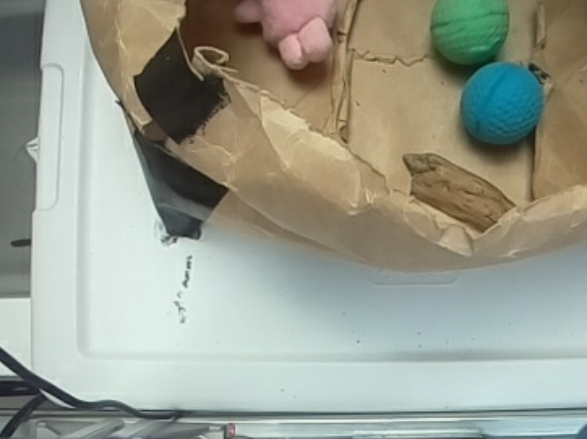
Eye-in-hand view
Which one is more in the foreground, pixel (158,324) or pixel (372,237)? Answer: pixel (372,237)
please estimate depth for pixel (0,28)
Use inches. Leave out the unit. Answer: 13.5
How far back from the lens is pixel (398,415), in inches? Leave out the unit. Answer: 10.4
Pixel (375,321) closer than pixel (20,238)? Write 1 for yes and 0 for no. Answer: 1
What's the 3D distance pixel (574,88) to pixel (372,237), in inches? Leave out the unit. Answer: 7.3
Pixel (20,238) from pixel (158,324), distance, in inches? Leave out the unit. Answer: 3.9
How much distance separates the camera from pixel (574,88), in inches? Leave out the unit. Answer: 11.1
